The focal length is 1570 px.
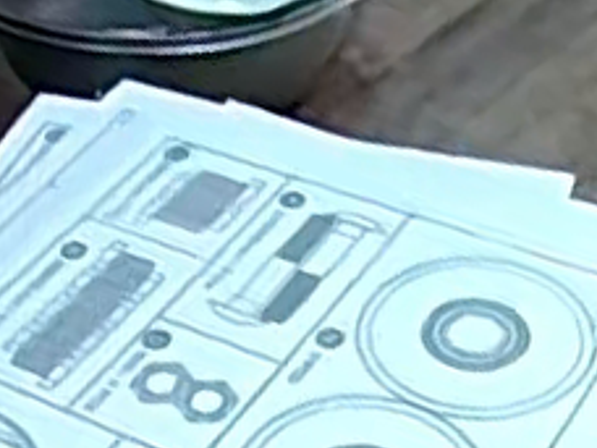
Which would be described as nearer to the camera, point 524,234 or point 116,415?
point 116,415

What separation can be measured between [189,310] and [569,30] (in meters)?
0.515

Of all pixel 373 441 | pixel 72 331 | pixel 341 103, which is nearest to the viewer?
pixel 373 441

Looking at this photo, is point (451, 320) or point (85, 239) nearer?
point (451, 320)

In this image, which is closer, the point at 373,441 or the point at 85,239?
the point at 373,441

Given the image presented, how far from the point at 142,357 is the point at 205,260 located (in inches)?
2.09

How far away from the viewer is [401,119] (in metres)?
0.907

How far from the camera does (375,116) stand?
915mm

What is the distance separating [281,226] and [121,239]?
0.058 meters

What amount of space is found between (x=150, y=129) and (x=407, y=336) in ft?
0.529

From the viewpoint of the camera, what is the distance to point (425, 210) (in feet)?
1.846

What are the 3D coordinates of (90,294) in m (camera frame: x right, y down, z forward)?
(-0.071, 0.024, 0.536)

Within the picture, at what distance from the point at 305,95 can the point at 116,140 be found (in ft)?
1.104

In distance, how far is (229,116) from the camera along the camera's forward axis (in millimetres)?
621

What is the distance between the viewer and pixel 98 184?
0.589 m

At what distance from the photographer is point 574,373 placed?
1.608ft

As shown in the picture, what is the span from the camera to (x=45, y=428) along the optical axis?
0.486 meters

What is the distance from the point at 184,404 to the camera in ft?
1.602

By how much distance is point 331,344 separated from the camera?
0.508 meters

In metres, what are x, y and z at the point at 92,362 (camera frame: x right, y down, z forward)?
(-0.067, 0.045, 0.508)

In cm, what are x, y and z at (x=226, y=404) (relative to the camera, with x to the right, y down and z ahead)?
(-2.2, 5.6, 48.8)

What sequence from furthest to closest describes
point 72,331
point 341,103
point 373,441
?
1. point 341,103
2. point 72,331
3. point 373,441

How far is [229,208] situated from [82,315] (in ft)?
0.240
